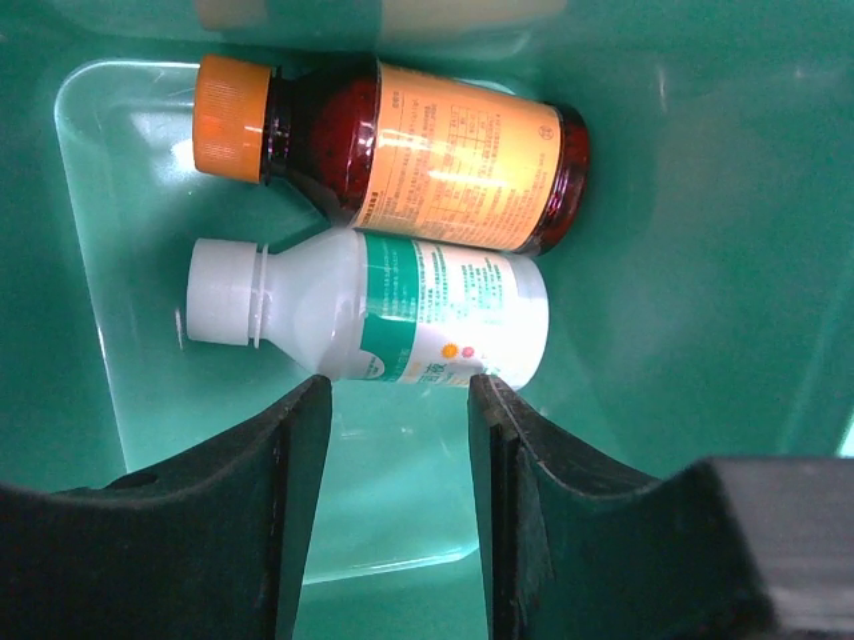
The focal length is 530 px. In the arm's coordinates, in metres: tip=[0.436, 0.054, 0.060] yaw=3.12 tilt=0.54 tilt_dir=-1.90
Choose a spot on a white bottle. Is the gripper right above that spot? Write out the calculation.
White bottle: pixel (360, 306)
Where the gripper would land: (399, 382)
Gap right in the picture ≈ -0.011 m
Gap up in the picture ≈ 0.026 m
Picture right, in the arm's axes = (cos(yaw), sin(yaw)) = (cos(3.12), sin(3.12)) = (-1.000, 0.022)
Picture up, in the arm's axes = (-sin(yaw), cos(yaw)) = (-0.022, -1.000)
Move = gap right × picture right + gap up × picture up = -0.011 × (-1.000, 0.022) + 0.026 × (-0.022, -1.000) = (0.010, -0.026) m
Goal = tip + move = (0.436, 0.054) + (0.010, -0.026) = (0.446, 0.028) m
Length of the move = √(0.010² + (-0.026)²) = 0.028 m
Lined up (within 0.02 m)? 0.028 ≥ 0.02, so no
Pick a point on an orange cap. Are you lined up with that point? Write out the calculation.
Orange cap: pixel (232, 87)
Where the gripper would land: (399, 382)
Gap right in the picture ≈ -0.038 m
Gap up in the picture ≈ 0.077 m
Picture right, in the arm's axes = (cos(yaw), sin(yaw)) = (cos(3.12), sin(3.12)) = (-1.000, 0.022)
Picture up, in the arm's axes = (-sin(yaw), cos(yaw)) = (-0.022, -1.000)
Move = gap right × picture right + gap up × picture up = -0.038 × (-1.000, 0.022) + 0.077 × (-0.022, -1.000) = (0.036, -0.078) m
Goal = tip + move = (0.436, 0.054) + (0.036, -0.078) = (0.472, -0.024) m
Length of the move = √(0.036² + (-0.078)²) = 0.086 m
Lined up (within 0.02 m)? 0.086 ≥ 0.02, so no
